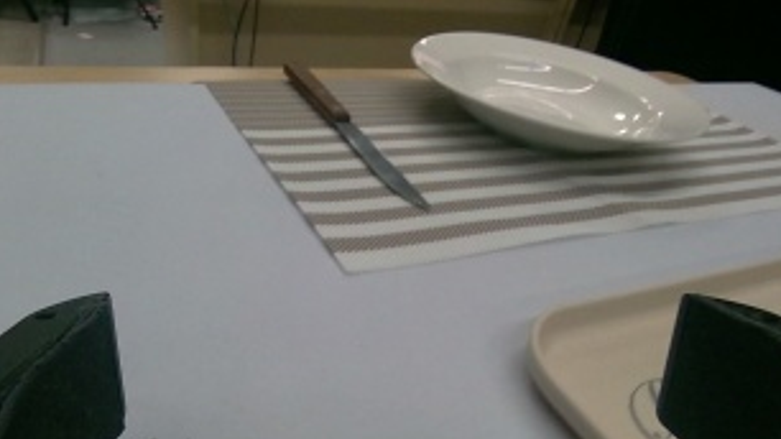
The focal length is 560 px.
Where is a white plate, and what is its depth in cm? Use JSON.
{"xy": [557, 85], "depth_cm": 45.8}
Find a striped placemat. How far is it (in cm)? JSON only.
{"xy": [580, 190], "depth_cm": 34.0}
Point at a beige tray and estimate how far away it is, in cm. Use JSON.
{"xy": [618, 381], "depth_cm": 20.5}
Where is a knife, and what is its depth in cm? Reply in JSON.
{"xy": [356, 136], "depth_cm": 35.0}
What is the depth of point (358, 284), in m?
0.236
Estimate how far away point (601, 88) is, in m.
0.447
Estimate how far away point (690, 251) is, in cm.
30.4
